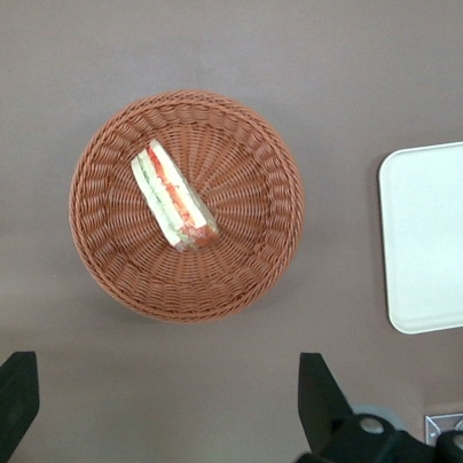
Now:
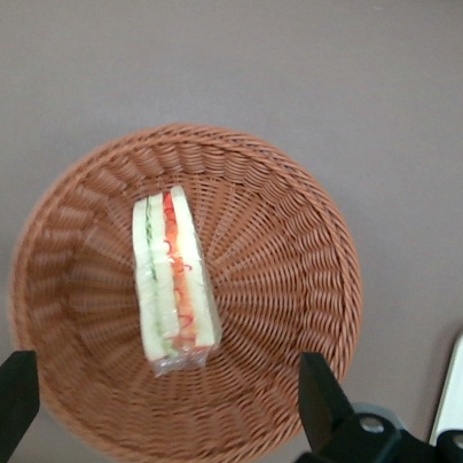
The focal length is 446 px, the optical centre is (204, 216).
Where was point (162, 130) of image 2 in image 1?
[128, 108]
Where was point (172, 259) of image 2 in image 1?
[165, 186]
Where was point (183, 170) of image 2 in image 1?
[153, 128]
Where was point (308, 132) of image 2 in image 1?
[227, 69]
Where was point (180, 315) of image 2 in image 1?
[181, 215]
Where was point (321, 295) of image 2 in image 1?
[273, 174]
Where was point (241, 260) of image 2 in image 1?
[213, 172]
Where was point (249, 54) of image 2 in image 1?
[166, 31]
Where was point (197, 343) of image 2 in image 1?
[196, 226]
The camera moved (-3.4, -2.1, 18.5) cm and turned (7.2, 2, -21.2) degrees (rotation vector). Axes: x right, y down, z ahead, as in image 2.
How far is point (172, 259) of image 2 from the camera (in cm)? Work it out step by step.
Match in image 1: (165, 186)
Lens distortion: small
Corrected for the turn = (165, 186) rotated by (-7.2, -2, 21.2) degrees = (153, 226)
Disparity in y = 226 - 259 = -33 px
Pixels from centre = 226 - 216 = 10 px
Depth = (focal length * move down - pixels from centre * move ahead) / disparity = (446 * (-2.1) - 10 * 18.5) / (-33) = (-936.6 - 185) / (-33) = -1121.6 / (-33) = 34.0 cm
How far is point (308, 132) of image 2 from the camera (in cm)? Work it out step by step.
Match in image 1: (227, 69)
Lens distortion: small
Corrected for the turn = (227, 69) rotated by (-7.2, -2, 21.2) degrees = (251, 143)
Disparity in x = 251 - 308 = -57 px
Pixels from centre = 251 - 204 = 47 px
Depth = (focal length * move right - pixels from centre * move ahead) / disparity = (446 * (-3.4) - 47 * 18.5) / (-57) = (-1516.4 - 869.5) / (-57) = -2385.9 / (-57) = 41.9 cm
